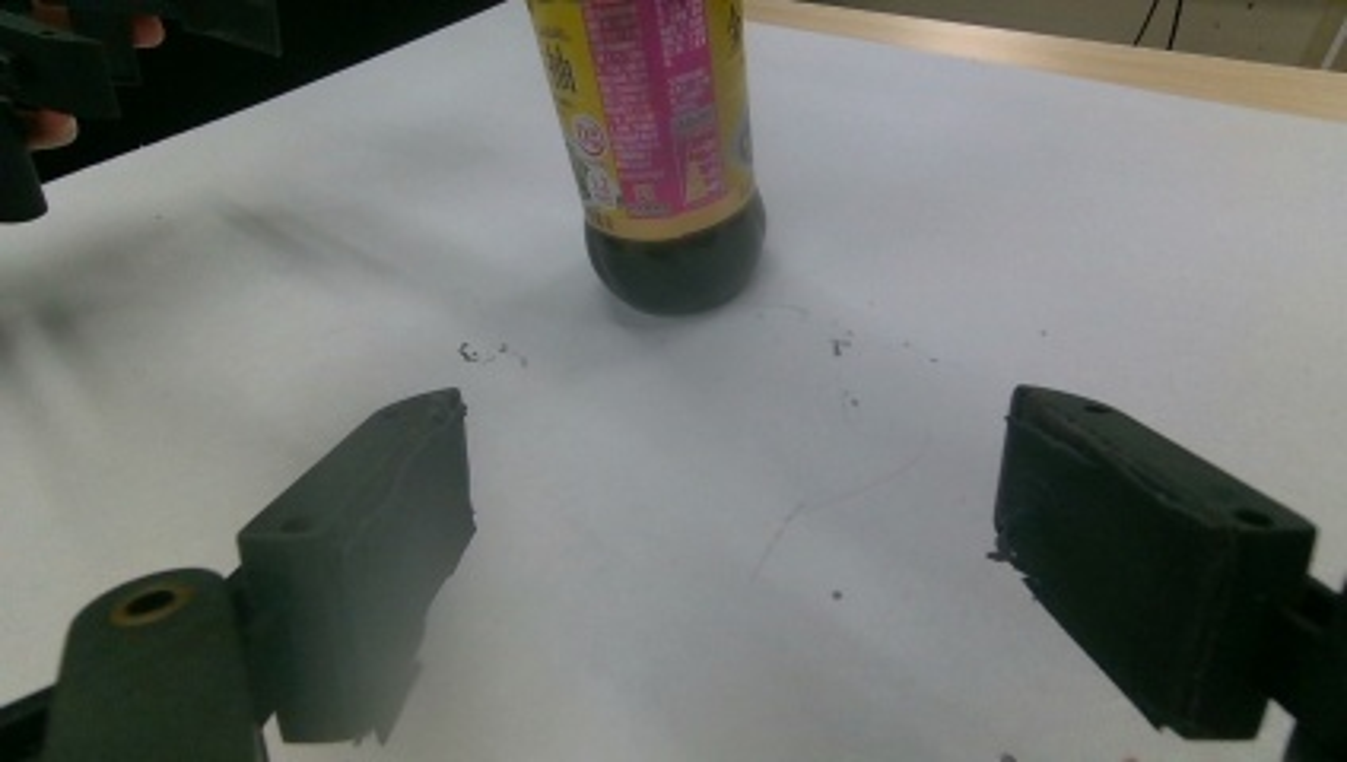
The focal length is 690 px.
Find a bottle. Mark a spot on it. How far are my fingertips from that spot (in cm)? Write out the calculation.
Where the fingertips would meet: pixel (726, 433), depth: about 11.2 cm
Bottle: pixel (643, 55), depth: about 18.2 cm
Ahead = object depth - fingertip depth = 18.2 - 11.2 = 7.0 cm
Right of the fingertips: about -1.6 cm
Down from the fingertips: about -9.5 cm
Total distance = sqrt(ahead^2 + right^2 + down^2) = sqrt(7.0^2 + (-1.6)^2 + (-9.5)^2) = 11.9 cm
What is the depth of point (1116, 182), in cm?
26.6
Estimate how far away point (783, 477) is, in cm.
19.0
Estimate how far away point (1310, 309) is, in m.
0.206
